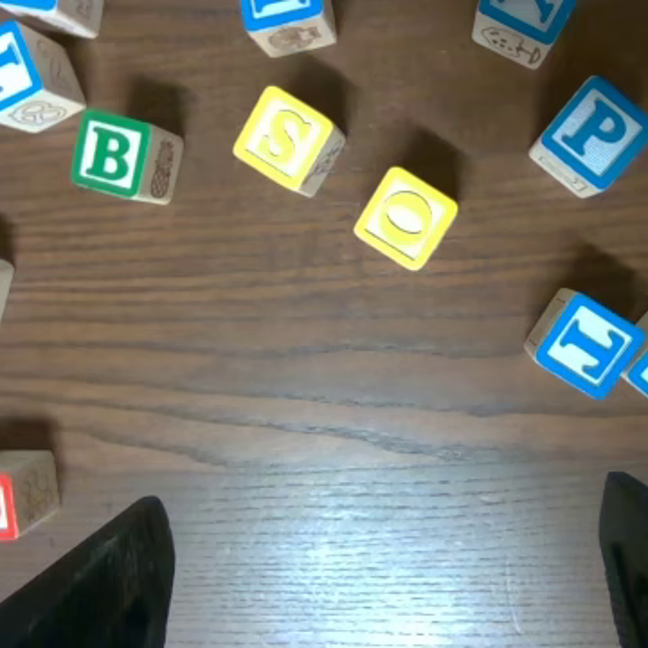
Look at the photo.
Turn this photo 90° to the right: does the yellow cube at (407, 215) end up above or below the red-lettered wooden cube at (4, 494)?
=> below
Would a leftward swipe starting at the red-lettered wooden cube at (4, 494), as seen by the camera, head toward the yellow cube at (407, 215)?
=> no
